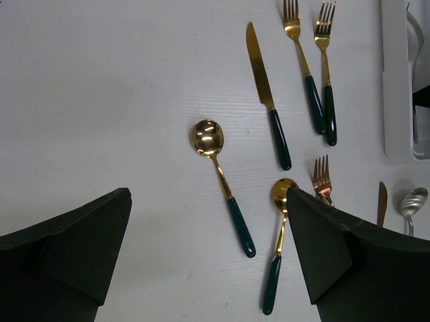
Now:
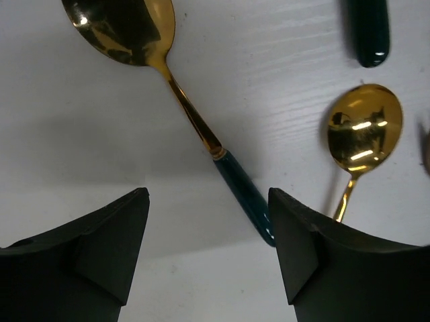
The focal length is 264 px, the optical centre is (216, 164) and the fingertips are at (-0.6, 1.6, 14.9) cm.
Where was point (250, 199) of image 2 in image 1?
[240, 224]
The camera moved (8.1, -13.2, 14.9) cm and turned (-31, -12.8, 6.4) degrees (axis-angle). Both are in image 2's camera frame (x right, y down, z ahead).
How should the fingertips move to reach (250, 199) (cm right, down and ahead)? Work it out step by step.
In image 1: (240, 224)
Lens distortion: small
With the camera's turn undone = (240, 224) rotated by (31, 12.8, -6.4) degrees = (303, 69)
Parallax in y = 69 - 199 = -130 px
Pixels from centre = 69 - 164 = -95 px
Depth = (focal length · move down - pixels from centre · move ahead) / parallax = (264 · (-13.2) - (-95) · 14.9) / (-130) = (-3484.8 - (-1415.5)) / (-130) = -2069.3 / (-130) = 15.9 cm
Right of the camera = (x - centre x) · depth / focal length = (250 - 216) · 15.9 / 264 = 2.0 cm
Down from the camera = (y - centre y) · depth / focal length = (199 - 164) · 15.9 / 264 = 2.1 cm
From the fingertips = (right, down, depth) - fingertips = (2.0, 2.1, 15.9) - (-0.6, 1.6, 14.9) = (2.6, 0.5, 1.0) cm
Between the fingers? maybe
